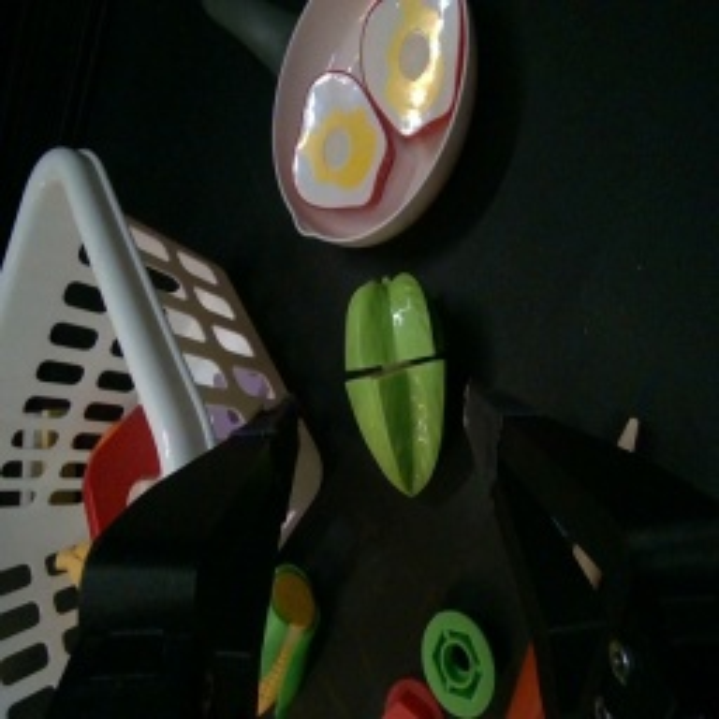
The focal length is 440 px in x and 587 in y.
> Depth to point (x=563, y=245), please. Report lengths in cm. No need to be exact.
18
> Depth to point (x=417, y=453), please. Report lengths in cm. No need to be exact.
19
> Depth to point (x=487, y=226), please. Report lengths in cm. No need to be exact.
20
> Depth to point (x=66, y=532), please. Report lengths in cm. No need to be exact.
35
